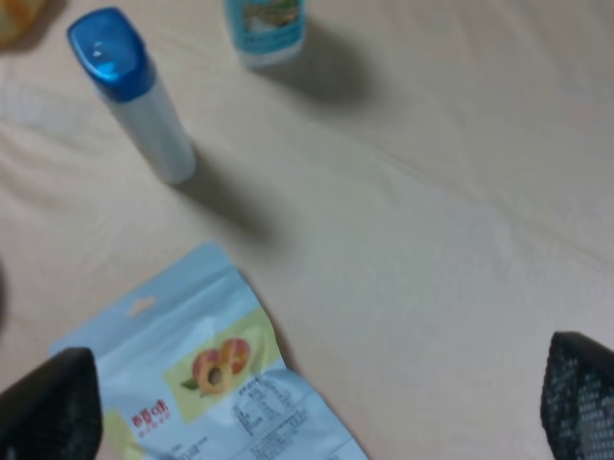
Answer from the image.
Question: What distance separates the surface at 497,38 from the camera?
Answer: 49 centimeters.

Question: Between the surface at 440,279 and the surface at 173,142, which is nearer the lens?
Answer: The surface at 173,142.

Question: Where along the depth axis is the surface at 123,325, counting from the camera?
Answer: 40 centimeters.

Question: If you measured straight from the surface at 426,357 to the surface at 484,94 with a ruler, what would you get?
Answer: 22 centimeters.

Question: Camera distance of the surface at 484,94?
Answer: 47 centimeters.

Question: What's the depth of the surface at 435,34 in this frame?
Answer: 48 centimeters.

